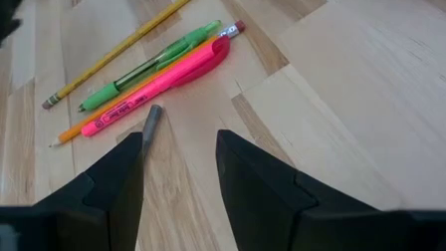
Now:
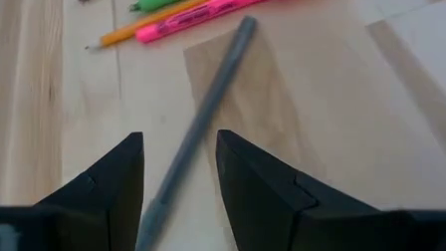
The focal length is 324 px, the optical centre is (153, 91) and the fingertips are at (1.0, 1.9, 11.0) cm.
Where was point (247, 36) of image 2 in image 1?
[155, 120]
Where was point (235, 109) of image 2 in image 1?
[150, 178]
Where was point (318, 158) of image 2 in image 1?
[204, 213]
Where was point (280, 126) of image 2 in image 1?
[179, 187]
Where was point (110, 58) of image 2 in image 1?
[67, 151]
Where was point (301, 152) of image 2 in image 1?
[194, 207]
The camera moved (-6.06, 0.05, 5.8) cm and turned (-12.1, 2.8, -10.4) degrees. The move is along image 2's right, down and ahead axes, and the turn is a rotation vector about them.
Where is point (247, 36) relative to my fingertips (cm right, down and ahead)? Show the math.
In image 1: (155, 120)
Lens distortion: small
Without the rotation = (155, 120) rotated by (12.1, -2.8, 10.4) degrees = (140, 50)
Parallax in x = 140 - 247 = -107 px
Pixels from centre = 140 - 153 = -13 px
Depth = (focal length * move right - pixels from centre * move ahead) / parallax = (324 * (-6.06) - (-13) * 5.8) / (-107) = (-1963.44 - (-75.4)) / (-107) = -1888.04 / (-107) = 17.6 cm
Right of the camera = (x - centre x) * depth / focal length = (247 - 153) * 17.6 / 324 = 5.1 cm
Down from the camera = (y - centre y) * depth / focal length = (36 - 91) * 17.6 / 324 = -3.0 cm
Offset = (right, down, depth) - fingertips = (5.1, -3.0, 17.6) - (1.0, 1.9, 11.0) = (4.1, -4.9, 6.6) cm
Would the fingertips close on that exact spot? no
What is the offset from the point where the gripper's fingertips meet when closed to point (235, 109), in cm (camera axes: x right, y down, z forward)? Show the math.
In image 1: (150, 178)
Lens distortion: small
Without the rotation = (150, 178) rotated by (12.1, -2.8, 10.4) degrees = (125, 105)
Parallax in x = 125 - 235 = -110 px
Pixels from centre = 125 - 153 = -28 px
Depth = (focal length * move right - pixels from centre * move ahead) / parallax = (324 * (-6.06) - (-28) * 5.8) / (-110) = (-1963.44 - (-162.4)) / (-110) = -1801.04 / (-110) = 16.4 cm
Right of the camera = (x - centre x) * depth / focal length = (235 - 153) * 16.4 / 324 = 4.2 cm
Down from the camera = (y - centre y) * depth / focal length = (109 - 91) * 16.4 / 324 = 0.9 cm
Offset = (right, down, depth) - fingertips = (4.2, 0.9, 16.4) - (1.0, 1.9, 11.0) = (3.2, -1.0, 5.4) cm
Would the fingertips close on that exact spot? no
